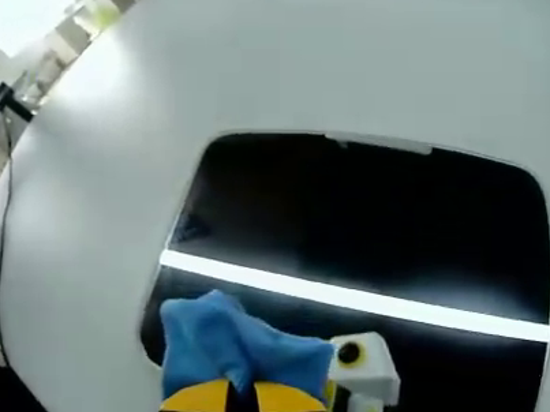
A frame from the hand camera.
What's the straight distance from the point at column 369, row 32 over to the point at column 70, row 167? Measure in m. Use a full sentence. The vector from the point at column 369, row 32 to the point at column 70, row 167 has a length of 0.349 m.
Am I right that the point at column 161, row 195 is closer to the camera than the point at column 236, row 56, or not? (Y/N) Y
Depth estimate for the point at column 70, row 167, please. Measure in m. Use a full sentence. In this image, the depth of the point at column 70, row 167 is roughly 0.269 m.
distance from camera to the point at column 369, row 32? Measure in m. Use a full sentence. The camera sees the point at column 369, row 32 at a depth of 0.235 m.
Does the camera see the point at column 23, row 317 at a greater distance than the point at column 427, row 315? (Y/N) Y
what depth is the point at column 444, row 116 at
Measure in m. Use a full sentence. The scene depth at the point at column 444, row 116 is 0.169 m.
